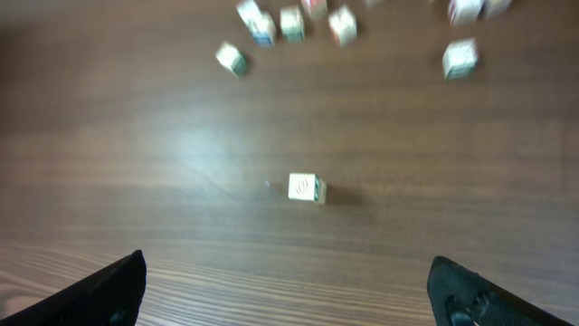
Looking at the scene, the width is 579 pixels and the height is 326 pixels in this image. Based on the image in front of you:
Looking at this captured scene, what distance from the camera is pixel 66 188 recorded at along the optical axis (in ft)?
1.846

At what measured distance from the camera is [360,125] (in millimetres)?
427

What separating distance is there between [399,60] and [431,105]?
0.083 m

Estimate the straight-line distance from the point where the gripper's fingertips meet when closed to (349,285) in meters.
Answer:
0.337

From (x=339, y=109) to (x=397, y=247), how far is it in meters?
0.210

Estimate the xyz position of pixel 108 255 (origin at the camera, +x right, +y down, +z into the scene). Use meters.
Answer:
(-0.313, 0.164, 0.509)

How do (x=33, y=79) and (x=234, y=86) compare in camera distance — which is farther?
(x=33, y=79)

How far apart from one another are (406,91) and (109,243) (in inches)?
21.66

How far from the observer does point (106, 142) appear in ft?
1.823

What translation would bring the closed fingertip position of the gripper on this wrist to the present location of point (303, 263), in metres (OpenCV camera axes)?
(0.024, 0.108, 0.320)

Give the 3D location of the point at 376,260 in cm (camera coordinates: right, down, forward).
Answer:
(12.0, 13.1, 38.9)

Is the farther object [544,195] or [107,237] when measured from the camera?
[107,237]

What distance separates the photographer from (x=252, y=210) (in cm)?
45.0

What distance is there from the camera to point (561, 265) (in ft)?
1.100

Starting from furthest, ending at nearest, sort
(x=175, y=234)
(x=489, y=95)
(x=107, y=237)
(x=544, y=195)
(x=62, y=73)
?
1. (x=62, y=73)
2. (x=107, y=237)
3. (x=175, y=234)
4. (x=489, y=95)
5. (x=544, y=195)

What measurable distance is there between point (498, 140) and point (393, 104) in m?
0.140

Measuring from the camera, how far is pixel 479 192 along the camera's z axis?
1.215ft

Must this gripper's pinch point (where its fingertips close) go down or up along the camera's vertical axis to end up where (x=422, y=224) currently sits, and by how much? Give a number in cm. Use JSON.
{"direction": "down", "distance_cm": 4.6}

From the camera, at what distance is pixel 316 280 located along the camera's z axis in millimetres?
406

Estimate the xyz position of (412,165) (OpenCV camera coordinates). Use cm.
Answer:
(17.1, 0.4, 39.8)

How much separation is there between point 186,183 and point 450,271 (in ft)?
1.509

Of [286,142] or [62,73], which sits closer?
[286,142]

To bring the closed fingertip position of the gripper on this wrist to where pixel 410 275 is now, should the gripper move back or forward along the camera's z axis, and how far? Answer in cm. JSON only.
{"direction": "forward", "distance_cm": 28.1}

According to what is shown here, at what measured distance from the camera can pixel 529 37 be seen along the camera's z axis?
1.265ft

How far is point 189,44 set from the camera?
0.541 meters

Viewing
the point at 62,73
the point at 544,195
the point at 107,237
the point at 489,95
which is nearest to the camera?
the point at 544,195
